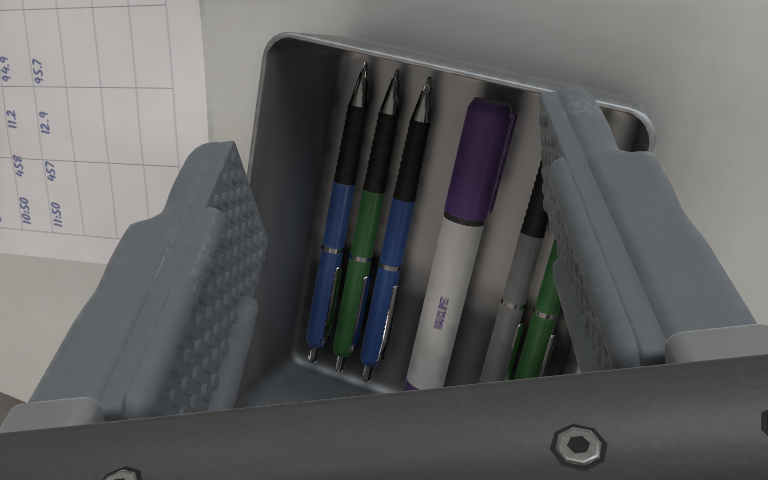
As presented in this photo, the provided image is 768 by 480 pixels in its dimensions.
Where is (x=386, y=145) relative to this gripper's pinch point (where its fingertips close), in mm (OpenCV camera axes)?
(-1, -24, 133)

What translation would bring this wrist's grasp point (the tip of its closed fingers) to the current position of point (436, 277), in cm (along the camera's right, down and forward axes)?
(2.0, 3.1, 13.2)

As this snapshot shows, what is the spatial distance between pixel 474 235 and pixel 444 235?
0.012m

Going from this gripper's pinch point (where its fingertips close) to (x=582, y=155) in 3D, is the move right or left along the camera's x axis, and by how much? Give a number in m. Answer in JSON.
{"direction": "right", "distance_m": 0.032}

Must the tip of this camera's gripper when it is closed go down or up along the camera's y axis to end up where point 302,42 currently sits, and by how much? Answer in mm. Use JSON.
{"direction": "up", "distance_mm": 56}

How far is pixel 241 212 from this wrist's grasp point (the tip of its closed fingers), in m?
0.035

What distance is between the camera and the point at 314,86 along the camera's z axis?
275 mm

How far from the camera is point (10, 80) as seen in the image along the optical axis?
35.5cm

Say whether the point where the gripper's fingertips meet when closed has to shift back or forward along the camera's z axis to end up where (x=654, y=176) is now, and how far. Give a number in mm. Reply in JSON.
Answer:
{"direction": "back", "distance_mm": 45}

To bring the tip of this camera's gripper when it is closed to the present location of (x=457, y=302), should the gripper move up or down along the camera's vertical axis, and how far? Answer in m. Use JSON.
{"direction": "down", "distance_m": 0.042}

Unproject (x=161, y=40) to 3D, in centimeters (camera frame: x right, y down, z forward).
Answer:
(-10.5, -9.4, 32.1)

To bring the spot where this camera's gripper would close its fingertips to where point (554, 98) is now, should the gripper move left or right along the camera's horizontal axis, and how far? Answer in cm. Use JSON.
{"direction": "right", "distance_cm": 3.2}

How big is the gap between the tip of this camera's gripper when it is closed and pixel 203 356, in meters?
0.060

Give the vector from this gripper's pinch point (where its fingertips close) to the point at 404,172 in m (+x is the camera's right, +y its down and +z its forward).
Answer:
(0.006, -0.013, 0.132)

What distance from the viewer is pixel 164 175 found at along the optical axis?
0.339m

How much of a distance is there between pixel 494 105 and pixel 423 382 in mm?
123

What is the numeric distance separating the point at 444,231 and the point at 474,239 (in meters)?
0.013

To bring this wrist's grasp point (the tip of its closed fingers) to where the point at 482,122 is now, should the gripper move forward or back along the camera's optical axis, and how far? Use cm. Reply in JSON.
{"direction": "forward", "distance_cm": 10.8}

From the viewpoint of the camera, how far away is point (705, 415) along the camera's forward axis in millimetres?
60

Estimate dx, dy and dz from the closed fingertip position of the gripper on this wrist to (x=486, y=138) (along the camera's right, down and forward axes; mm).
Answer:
(37, -24, 110)
